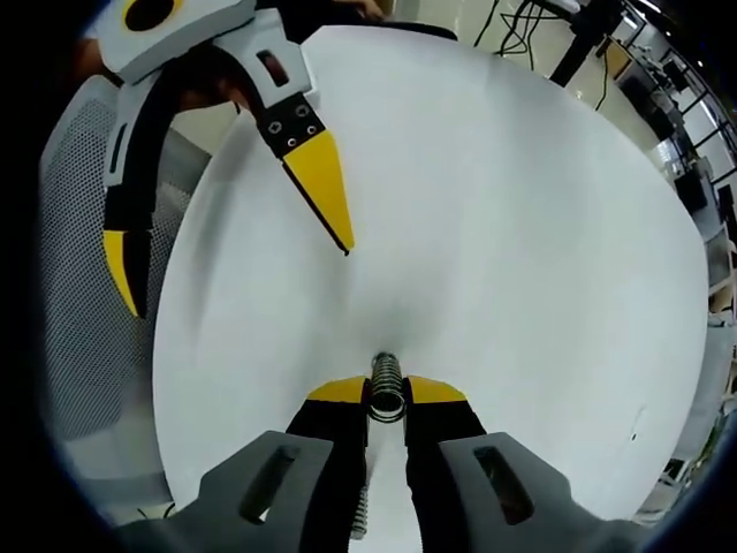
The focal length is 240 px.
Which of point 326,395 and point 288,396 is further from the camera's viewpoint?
point 288,396

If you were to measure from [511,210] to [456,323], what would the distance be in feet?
0.328

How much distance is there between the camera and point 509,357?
0.486 feet

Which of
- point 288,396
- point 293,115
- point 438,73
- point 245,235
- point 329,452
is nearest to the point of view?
point 329,452

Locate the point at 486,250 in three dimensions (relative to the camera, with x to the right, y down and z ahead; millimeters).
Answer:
(77, -16, 162)

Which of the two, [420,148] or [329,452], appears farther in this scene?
[420,148]

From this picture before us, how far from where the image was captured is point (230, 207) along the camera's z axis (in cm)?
16.5

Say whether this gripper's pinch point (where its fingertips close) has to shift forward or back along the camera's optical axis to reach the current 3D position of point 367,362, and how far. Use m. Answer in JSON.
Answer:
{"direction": "forward", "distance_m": 0.022}

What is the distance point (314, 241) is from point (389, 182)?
6.8 centimetres

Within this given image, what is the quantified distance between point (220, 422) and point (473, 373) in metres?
0.193

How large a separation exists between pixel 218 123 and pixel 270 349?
9.63 inches

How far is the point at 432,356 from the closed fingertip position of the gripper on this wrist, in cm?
3.9

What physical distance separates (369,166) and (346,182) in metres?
0.022

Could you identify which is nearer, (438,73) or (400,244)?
(400,244)

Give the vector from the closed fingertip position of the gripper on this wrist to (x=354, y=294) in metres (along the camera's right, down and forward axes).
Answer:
(-0.020, -0.048, 0.029)

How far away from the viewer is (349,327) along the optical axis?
151 millimetres

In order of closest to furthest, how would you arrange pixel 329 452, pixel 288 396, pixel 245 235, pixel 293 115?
pixel 329 452 < pixel 293 115 < pixel 288 396 < pixel 245 235

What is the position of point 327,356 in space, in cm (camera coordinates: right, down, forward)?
(-3.3, 5.3, 14.7)

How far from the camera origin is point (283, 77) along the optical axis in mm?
79

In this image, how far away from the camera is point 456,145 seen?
0.178 metres

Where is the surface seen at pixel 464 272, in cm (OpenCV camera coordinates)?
(5.8, 0.0, 15.9)

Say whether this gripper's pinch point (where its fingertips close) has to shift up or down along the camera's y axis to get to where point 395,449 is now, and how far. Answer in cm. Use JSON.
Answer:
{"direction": "down", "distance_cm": 5.9}

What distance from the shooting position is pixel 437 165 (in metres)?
0.174

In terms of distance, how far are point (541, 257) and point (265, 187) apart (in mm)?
224

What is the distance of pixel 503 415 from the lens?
140mm

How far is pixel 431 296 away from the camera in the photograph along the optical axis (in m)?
0.155

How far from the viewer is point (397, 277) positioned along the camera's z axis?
0.157m
